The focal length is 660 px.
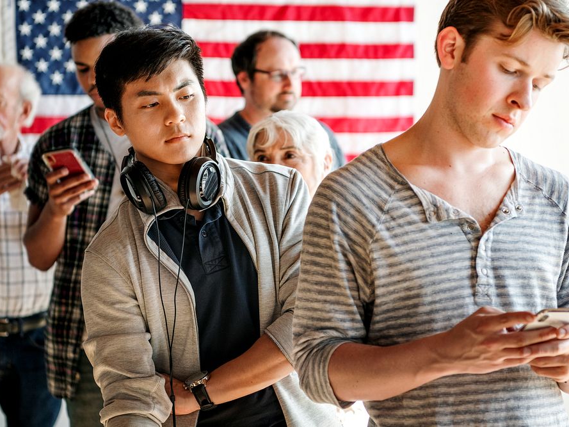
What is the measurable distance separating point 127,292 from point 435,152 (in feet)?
2.12

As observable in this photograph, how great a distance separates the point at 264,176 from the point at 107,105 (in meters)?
0.39

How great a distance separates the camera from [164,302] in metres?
1.30

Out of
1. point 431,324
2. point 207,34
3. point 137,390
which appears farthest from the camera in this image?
point 207,34

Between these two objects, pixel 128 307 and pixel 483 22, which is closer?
pixel 483 22

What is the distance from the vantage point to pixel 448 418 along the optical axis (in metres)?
1.04

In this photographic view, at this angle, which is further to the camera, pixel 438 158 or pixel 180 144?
pixel 180 144

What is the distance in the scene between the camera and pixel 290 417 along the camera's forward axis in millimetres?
1317

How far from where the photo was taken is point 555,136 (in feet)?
11.1

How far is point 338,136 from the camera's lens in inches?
137

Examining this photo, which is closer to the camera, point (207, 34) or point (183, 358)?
point (183, 358)

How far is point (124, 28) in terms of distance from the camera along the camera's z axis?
2.21 metres

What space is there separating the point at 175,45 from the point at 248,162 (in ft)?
0.98

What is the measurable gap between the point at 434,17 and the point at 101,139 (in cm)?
205

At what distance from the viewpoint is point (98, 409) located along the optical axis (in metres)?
2.05

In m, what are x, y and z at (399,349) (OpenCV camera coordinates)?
(0.17, 0.20, 0.99)

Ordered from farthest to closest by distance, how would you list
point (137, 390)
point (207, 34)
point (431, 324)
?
1. point (207, 34)
2. point (137, 390)
3. point (431, 324)

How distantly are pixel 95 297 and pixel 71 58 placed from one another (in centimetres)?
234

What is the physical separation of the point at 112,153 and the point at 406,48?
1.88 meters

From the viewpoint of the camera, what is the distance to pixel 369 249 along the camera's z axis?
1053 millimetres

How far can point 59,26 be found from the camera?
10.9ft

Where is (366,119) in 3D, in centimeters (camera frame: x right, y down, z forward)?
(43, -49, 349)

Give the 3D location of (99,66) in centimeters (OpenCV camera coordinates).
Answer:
(-41, -32, 147)
